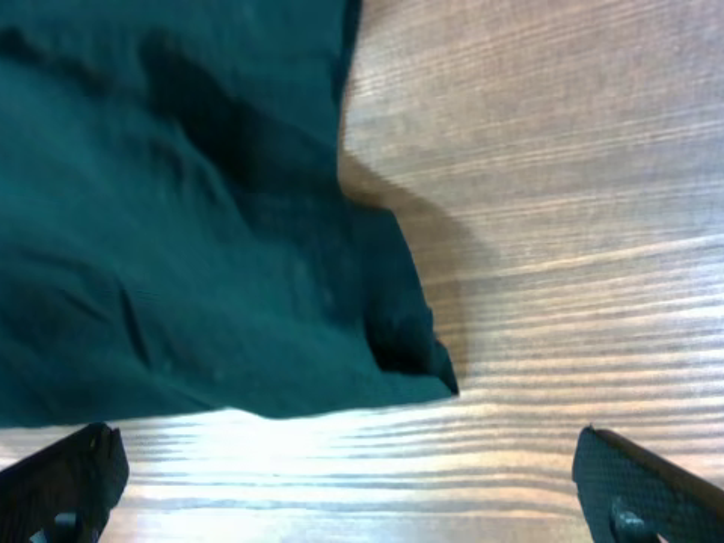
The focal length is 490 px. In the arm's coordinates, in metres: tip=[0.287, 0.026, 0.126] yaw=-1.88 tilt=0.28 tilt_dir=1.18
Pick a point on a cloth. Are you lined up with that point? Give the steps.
Cloth: pixel (134, 269)
Going straight down, the gripper lands at: (436, 230)
Offset right in the image ≈ -0.160 m
Offset up in the image ≈ -0.037 m
Image right, in the arm's axes = (cos(yaw), sin(yaw)) = (cos(-1.88), sin(-1.88)) = (-0.304, -0.953)
Image up, in the arm's axes = (-sin(yaw), cos(yaw)) = (0.953, -0.304)
Move = offset right · image right + offset up · image up = -0.160 · (-0.304, -0.953) + (-0.037) · (0.953, -0.304) = (0.013, 0.164) m
Target = tip + move = (0.287, 0.026) + (0.013, 0.164) = (0.300, 0.190) m
Distance to move = √(0.013² + 0.164²) = 0.165 m
Lined up (within 0.02 m)? 0.165 ≥ 0.02, so no
